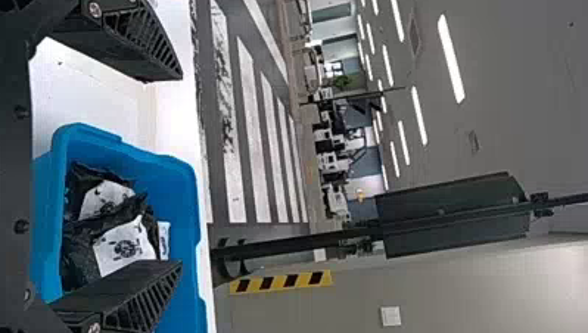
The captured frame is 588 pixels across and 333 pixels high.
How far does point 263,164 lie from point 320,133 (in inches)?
180.58

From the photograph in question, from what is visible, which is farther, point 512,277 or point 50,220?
point 512,277

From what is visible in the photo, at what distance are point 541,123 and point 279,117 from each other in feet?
12.503

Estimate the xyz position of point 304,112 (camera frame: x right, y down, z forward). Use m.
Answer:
(0.242, -1.250, 7.443)

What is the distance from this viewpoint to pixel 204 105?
260.5 centimetres

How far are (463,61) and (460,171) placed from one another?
1638mm

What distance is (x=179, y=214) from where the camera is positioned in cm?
47.8

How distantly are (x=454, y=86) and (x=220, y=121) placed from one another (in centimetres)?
336.9

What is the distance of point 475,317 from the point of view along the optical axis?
2.089 m

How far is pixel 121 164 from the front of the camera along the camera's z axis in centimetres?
39.3

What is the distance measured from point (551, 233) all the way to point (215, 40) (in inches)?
139.93

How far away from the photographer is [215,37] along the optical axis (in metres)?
3.171

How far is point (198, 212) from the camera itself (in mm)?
492

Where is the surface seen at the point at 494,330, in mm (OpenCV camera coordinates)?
(1315, 1080, 2052)

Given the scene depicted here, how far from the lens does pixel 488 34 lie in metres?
3.412

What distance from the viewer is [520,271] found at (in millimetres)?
2076

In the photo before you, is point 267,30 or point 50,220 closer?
point 50,220

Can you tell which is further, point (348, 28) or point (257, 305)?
point (348, 28)

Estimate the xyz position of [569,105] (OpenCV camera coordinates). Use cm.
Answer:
(211.5, -47.0, 239.9)

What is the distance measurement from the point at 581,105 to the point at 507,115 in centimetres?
100.1

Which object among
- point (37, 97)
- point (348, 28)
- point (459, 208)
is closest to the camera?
point (37, 97)

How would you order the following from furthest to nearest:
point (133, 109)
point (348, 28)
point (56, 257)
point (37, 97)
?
point (348, 28) → point (133, 109) → point (37, 97) → point (56, 257)

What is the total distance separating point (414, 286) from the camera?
2201 millimetres
